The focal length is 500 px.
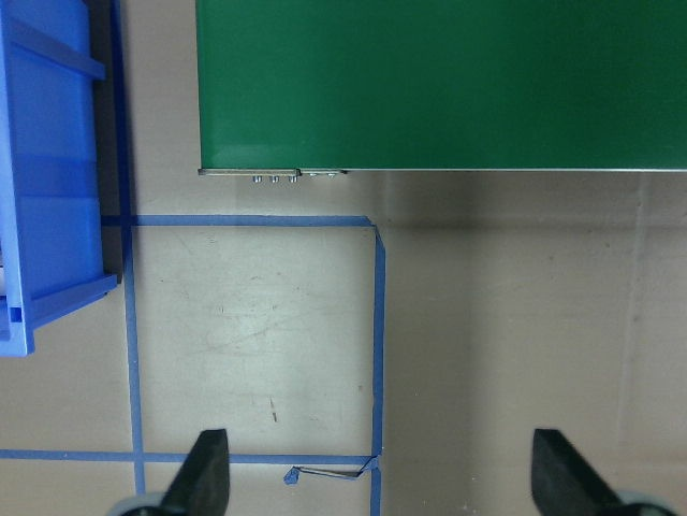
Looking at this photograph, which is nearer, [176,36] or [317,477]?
[176,36]

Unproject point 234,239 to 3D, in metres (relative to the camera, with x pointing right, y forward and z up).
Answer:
(-0.106, 0.470, 0.020)

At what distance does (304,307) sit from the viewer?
0.479m

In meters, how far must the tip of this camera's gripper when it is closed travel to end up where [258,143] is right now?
0.284

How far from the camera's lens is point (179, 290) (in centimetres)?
47.8

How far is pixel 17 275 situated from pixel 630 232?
50.5 centimetres

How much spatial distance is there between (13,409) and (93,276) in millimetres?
175

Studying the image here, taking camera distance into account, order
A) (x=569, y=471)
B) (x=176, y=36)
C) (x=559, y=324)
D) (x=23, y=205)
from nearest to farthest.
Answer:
(x=569, y=471) → (x=23, y=205) → (x=176, y=36) → (x=559, y=324)

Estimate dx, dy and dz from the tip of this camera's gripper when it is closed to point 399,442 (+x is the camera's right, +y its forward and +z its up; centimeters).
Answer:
(4.1, 33.7, -12.4)

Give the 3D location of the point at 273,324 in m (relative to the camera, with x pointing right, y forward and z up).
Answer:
(-0.071, 0.482, -0.062)

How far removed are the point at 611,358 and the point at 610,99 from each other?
247 mm

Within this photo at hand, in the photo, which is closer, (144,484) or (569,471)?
(569,471)

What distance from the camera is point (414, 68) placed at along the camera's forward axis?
0.380 m

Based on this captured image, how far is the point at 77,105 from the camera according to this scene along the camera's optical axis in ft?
1.385

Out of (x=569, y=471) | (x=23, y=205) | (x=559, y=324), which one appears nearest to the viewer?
(x=569, y=471)

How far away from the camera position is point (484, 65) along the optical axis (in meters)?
0.378

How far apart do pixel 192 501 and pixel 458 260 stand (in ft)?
1.276

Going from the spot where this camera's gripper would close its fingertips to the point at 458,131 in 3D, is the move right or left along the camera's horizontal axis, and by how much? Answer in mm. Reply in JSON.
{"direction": "right", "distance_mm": 74}

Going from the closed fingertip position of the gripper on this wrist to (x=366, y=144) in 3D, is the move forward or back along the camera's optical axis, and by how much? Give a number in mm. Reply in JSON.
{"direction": "forward", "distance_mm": 227}

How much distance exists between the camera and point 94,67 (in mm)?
429

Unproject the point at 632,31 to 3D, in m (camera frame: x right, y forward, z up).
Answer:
(0.216, 0.374, 0.172)

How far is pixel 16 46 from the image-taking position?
0.337 m

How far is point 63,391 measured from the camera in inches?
19.44

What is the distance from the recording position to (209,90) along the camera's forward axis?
384 millimetres

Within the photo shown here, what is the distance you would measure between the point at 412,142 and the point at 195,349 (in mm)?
285

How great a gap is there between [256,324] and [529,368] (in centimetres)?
26.9
